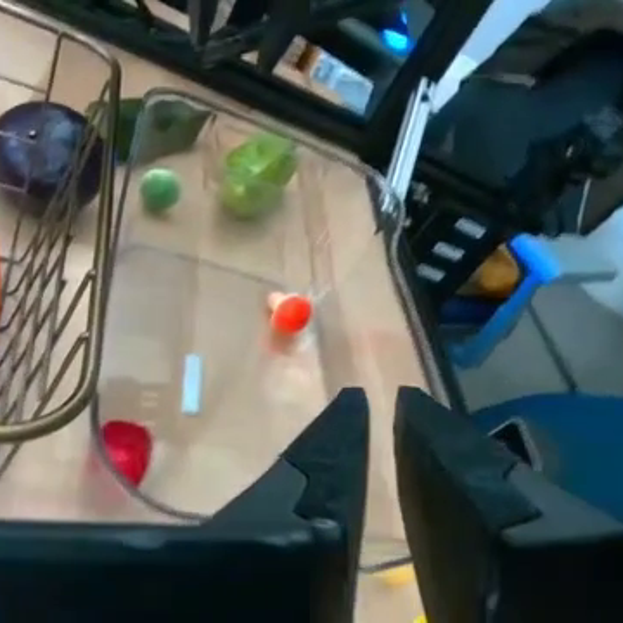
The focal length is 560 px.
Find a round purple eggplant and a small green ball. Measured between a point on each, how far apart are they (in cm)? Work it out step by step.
Round purple eggplant: pixel (30, 153), depth: about 32.0 cm
Small green ball: pixel (161, 191), depth: about 39.8 cm
Difference in the image plane: about 5.5 cm
Depth difference = 39.8 - 32.0 = 7.8 cm
Straight-line distance = sqrt(difference in the image plane^2 + depth difference^2) = sqrt(5.5^2 + 7.8^2) = 9.5 cm
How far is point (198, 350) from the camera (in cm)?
34.2
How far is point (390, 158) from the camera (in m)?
0.671
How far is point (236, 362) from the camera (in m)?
0.351
